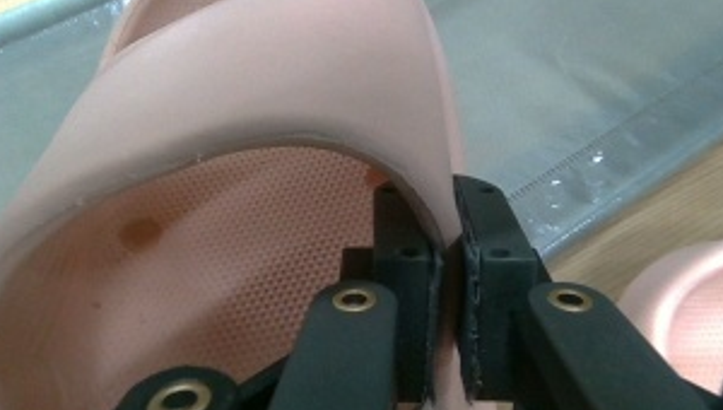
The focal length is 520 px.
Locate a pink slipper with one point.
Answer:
[251,157]

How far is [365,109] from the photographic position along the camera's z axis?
9.8 centimetres

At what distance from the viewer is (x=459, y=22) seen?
25.2cm

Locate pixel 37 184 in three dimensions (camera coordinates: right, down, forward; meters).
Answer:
(-0.053, -0.003, 0.090)

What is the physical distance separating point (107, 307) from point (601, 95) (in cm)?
20.0

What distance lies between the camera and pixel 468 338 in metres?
0.085

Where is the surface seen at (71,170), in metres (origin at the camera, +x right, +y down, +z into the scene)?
(-0.047, -0.006, 0.090)

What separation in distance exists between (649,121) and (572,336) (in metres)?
0.175

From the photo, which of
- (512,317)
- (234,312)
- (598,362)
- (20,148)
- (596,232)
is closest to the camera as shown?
(598,362)

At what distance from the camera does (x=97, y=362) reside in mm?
124

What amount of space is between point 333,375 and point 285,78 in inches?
2.35

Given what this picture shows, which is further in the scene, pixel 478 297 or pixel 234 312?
pixel 234 312

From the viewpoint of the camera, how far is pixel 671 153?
0.644 ft

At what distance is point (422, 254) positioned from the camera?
86 mm

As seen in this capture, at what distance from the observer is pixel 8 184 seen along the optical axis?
0.746 feet

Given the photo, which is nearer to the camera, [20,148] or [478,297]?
[478,297]

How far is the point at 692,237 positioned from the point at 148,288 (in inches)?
7.15

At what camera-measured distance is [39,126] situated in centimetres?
24.4
